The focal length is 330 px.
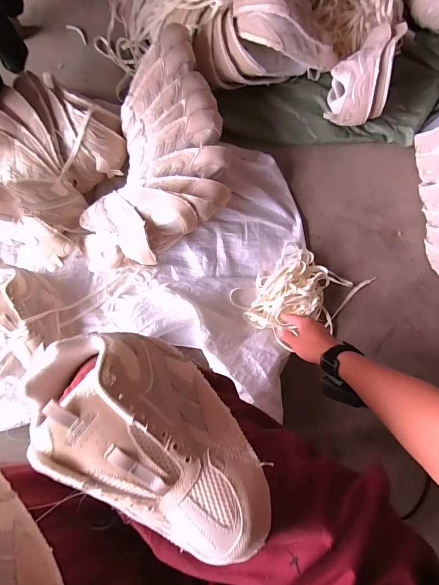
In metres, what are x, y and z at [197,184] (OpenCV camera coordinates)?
(-0.044, -0.214, 0.651)

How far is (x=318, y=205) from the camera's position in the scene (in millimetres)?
824

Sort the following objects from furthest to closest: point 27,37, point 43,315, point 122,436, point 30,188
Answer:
point 27,37 > point 43,315 > point 30,188 > point 122,436

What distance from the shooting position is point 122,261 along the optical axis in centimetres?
67.0

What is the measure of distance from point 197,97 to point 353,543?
2.411 feet

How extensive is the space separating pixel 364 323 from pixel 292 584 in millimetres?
632

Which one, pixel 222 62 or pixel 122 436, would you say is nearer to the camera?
pixel 122 436

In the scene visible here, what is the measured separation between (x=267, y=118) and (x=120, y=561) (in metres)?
0.901

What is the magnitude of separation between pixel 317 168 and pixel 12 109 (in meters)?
0.672

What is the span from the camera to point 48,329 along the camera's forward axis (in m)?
0.701

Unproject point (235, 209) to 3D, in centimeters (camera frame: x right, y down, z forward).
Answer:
(3.8, -19.9, 78.4)

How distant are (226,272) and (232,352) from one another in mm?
190

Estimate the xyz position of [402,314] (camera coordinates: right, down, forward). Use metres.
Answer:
(0.459, 0.056, 0.825)

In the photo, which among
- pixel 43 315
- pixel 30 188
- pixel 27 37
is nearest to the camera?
pixel 30 188

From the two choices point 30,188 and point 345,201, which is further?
point 345,201

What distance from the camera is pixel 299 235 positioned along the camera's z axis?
0.800m

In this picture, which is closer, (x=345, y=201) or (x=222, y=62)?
(x=222, y=62)

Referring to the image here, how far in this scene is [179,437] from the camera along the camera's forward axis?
27.3cm

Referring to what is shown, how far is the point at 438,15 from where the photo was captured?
30.96 inches

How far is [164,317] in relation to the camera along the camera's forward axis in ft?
2.383

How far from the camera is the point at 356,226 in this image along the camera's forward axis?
32.79 inches

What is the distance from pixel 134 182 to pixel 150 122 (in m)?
0.126

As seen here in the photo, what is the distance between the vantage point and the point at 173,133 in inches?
25.50
